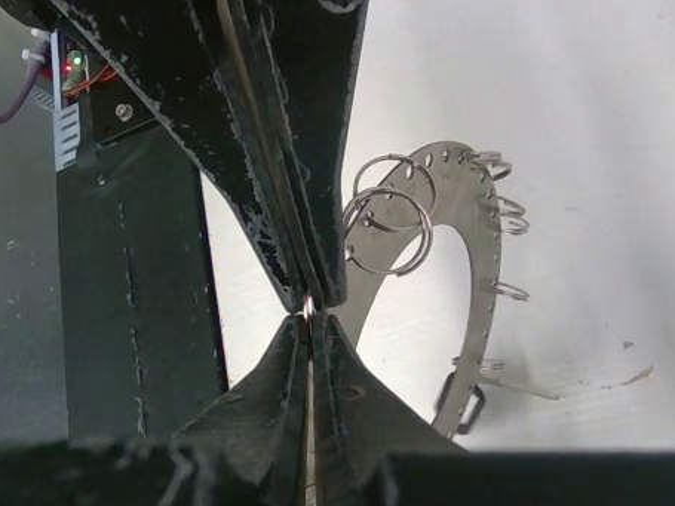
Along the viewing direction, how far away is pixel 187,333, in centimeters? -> The depth is 43.2 cm.
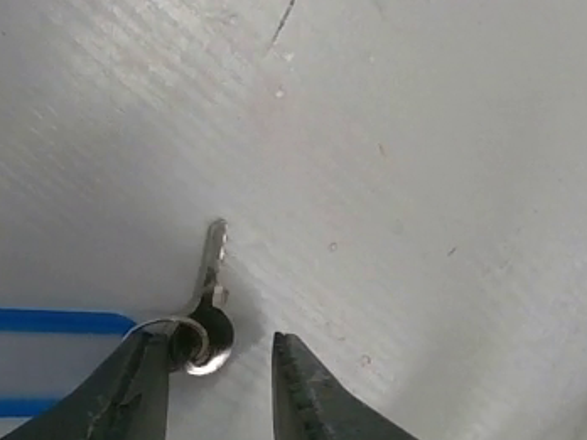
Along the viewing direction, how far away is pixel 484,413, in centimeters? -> The depth is 18.6 cm.
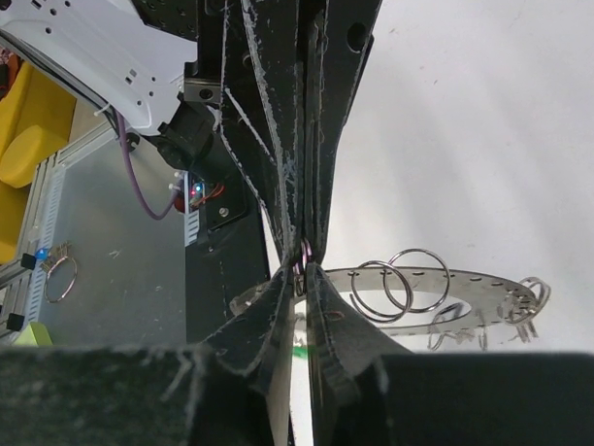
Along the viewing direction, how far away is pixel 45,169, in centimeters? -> The depth is 97.7 cm.
